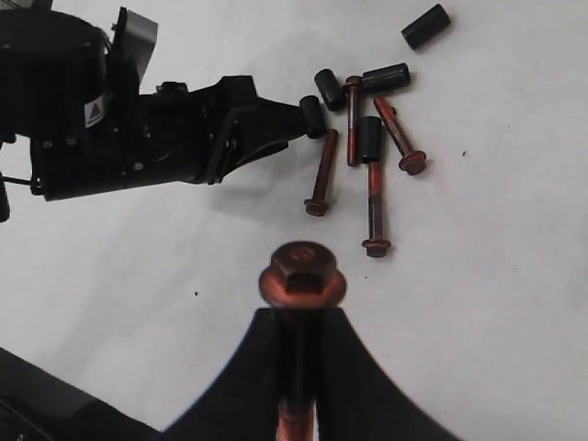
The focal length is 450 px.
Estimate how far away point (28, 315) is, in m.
0.524
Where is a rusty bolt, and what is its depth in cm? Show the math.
Pixel: (303, 279)
Edges: (303, 242), (303, 309)
Span in the image = 309 − 242 = 67 px
Real span ≈ 1.5 cm
Distance = focal length × real span ÷ span in the image = 450 × 1.5 ÷ 67 = 10.1 cm
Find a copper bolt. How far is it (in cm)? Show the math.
Pixel: (377, 245)
Edges: (368, 169), (378, 257)
Span in the image = √((378 − 368)² + (257 − 169)²) = 89 px
Real span ≈ 6.9 cm
Distance = focal length × real span ÷ span in the image = 450 × 6.9 ÷ 89 = 34.9 cm
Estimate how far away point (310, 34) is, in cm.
42.1
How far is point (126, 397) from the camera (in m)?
0.416
